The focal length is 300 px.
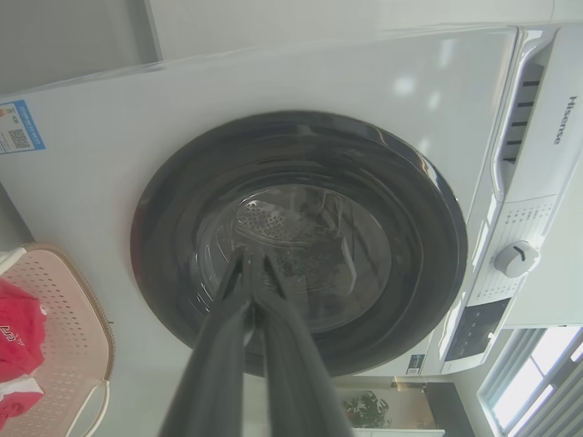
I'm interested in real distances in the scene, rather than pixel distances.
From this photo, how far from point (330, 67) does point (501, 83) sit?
18.8 cm

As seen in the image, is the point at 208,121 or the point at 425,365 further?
the point at 425,365

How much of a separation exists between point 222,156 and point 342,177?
0.16 metres

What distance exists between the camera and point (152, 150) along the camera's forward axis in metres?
0.39

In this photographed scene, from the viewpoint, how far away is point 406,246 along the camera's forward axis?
1.407ft

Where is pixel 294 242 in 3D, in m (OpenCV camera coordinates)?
(0.004, 0.041, 0.501)

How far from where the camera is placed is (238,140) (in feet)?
1.17

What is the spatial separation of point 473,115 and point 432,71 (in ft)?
0.24

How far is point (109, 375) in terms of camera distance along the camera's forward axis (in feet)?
1.59

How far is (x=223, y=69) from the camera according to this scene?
341mm

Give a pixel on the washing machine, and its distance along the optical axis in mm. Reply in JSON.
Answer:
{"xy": [100, 176], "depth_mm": 410}

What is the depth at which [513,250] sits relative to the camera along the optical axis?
0.47m

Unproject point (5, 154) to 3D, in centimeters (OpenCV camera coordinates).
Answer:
(-43.6, -10.0, 39.9)

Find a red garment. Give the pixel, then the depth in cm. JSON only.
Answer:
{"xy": [2, 321], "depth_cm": 37.2}

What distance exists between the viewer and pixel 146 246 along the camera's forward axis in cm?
42.9

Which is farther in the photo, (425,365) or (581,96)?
(425,365)

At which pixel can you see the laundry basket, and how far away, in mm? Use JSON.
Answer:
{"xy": [73, 303], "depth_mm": 470}

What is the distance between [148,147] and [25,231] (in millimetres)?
340

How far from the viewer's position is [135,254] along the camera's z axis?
43.7 centimetres

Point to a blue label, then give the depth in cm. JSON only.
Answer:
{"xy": [5, 125], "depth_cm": 37.7}
